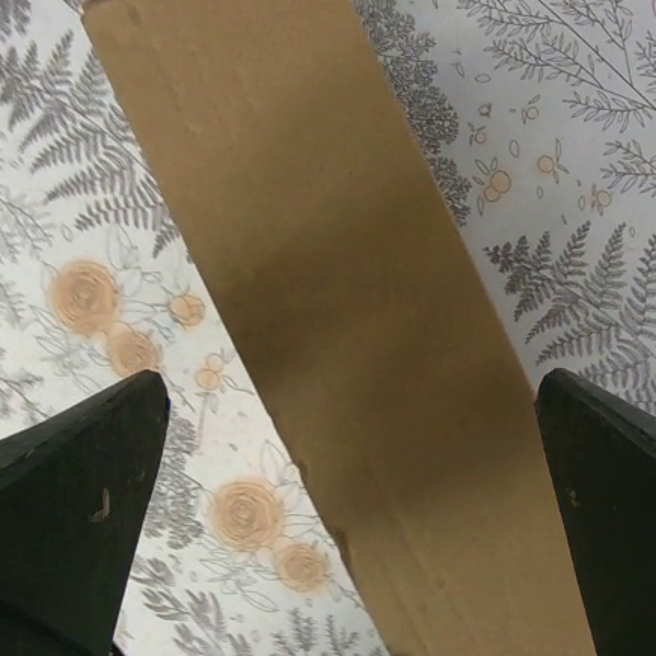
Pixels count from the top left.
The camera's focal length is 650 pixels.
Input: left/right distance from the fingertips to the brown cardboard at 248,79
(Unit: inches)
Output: left by 1.0 inches
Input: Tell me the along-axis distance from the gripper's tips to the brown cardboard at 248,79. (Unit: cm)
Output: 5.7 centimetres
